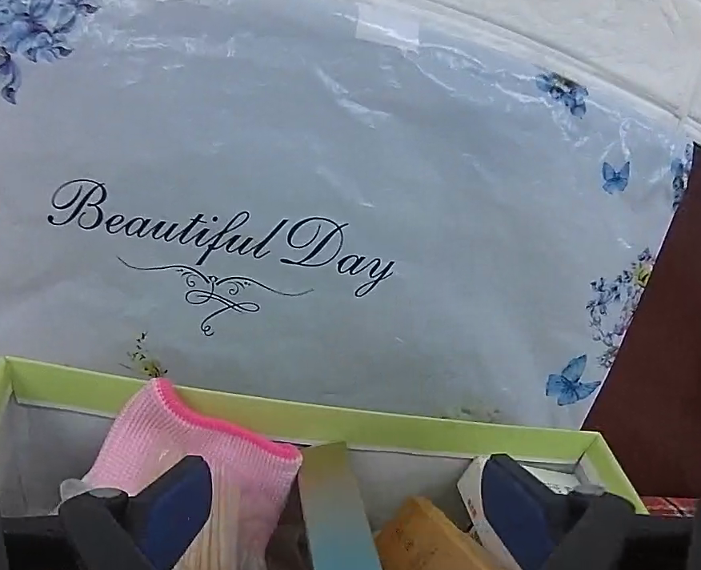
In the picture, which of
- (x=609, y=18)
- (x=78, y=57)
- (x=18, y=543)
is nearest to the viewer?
(x=18, y=543)

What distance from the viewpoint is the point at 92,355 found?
292 mm

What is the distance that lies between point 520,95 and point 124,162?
7.30 inches

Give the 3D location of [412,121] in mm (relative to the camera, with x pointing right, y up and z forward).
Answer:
(28, 75, 263)

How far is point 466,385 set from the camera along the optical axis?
32.4 centimetres

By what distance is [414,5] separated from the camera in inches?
10.26

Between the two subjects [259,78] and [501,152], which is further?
[501,152]

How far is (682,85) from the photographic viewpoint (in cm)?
29.0

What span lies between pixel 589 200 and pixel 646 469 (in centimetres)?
21.6

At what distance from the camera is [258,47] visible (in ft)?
0.794

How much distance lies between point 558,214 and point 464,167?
5.7 centimetres

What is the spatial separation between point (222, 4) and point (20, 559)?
228mm

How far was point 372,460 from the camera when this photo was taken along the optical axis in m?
0.247

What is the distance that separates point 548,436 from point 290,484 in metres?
0.126

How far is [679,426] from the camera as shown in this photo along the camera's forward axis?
0.363 metres

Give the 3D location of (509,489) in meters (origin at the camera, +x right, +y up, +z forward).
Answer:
(0.037, -0.047, 0.128)

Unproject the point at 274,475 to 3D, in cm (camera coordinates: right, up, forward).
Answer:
(-2.8, -7.1, 21.2)

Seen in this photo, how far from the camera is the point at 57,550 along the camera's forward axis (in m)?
0.077

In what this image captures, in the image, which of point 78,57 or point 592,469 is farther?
point 592,469

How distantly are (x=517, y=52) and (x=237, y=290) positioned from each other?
182mm

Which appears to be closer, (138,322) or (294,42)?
(294,42)

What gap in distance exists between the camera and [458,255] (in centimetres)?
29.2

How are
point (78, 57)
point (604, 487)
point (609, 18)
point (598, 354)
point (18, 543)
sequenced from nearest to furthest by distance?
point (18, 543) < point (78, 57) < point (604, 487) < point (609, 18) < point (598, 354)
